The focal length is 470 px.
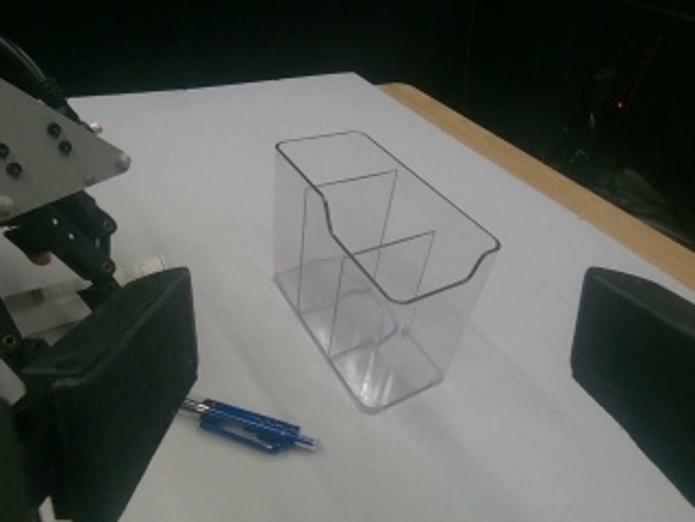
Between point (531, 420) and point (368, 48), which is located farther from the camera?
point (368, 48)

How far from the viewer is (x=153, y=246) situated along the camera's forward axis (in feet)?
1.109

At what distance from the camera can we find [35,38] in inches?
31.03

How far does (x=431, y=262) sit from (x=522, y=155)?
38.6cm

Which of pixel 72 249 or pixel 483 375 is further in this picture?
pixel 483 375

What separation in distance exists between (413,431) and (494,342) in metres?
0.092

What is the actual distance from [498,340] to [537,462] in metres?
0.084

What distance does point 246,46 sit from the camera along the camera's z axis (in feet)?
3.422

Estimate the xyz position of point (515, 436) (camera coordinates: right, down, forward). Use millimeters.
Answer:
(91, 94, 255)

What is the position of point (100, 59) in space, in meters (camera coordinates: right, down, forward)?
(-0.463, -0.377, 0.867)

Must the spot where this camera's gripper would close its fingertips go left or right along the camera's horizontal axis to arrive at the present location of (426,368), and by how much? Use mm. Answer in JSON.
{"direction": "right", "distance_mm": 37}

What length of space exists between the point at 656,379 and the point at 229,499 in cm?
19.2

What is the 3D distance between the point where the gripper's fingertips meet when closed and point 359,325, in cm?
12.0

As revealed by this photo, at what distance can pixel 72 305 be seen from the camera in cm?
26.7

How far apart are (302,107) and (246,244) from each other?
278 mm

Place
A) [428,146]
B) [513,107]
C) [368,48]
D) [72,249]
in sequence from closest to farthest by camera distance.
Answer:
[72,249] < [428,146] < [368,48] < [513,107]

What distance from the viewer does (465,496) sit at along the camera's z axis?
0.225 m

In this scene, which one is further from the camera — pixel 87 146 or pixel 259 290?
pixel 259 290

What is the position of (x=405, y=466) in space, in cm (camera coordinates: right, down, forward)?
(2.8, 10.2, 23.4)

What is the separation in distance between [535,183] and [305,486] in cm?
42.8

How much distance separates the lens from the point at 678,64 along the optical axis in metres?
1.742

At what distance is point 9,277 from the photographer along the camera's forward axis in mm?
296

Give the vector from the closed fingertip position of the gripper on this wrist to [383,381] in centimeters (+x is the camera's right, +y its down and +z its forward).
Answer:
(1.2, 5.2, 12.4)

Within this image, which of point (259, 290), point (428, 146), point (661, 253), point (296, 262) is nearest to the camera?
point (296, 262)

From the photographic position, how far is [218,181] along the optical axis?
418mm

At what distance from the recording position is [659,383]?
74 mm

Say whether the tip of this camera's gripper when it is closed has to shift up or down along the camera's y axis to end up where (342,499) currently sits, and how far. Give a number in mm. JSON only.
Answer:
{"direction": "down", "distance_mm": 102}
